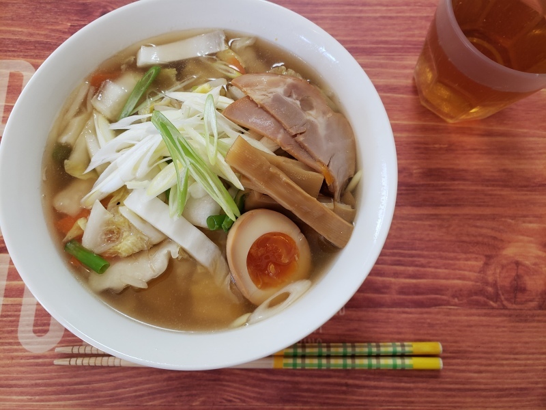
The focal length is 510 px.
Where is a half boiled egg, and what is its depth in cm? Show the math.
Position in the image: (266, 253)
Opposite edges: (265, 300), (266, 209)
Apparent span = √((266 − 265)² + (300 − 209)²) = 91 px
True span ≈ 4.9 cm
Depth = focal length × true span / apparent span = 510 × 4.9 / 91 = 27.5 cm
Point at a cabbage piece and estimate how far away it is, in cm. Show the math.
Position in the image: (180, 233)
Opposite edges: (131, 193), (228, 272)
Apparent span = √((228 − 131)² + (272 − 193)²) = 125 px
True span ≈ 6.8 cm
Depth = focal length × true span / apparent span = 510 × 6.8 / 125 = 27.7 cm
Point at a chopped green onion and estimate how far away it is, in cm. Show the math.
Position in the image: (194, 165)
Opposite edges: (153, 114), (236, 216)
Apparent span = √((236 − 153)² + (216 − 114)²) = 132 px
True span ≈ 6.8 cm
Depth = focal length × true span / apparent span = 510 × 6.8 / 132 = 26.3 cm
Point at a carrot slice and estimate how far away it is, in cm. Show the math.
Position in the image: (70, 221)
Opposite edges: (57, 229), (89, 210)
Apparent span = √((89 − 57)² + (229 − 210)²) = 37 px
True span ≈ 2.1 cm
Depth = focal length × true span / apparent span = 510 × 2.1 / 37 = 28.9 cm
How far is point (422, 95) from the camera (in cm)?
31.4
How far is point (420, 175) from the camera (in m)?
0.309
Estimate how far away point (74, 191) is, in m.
0.291
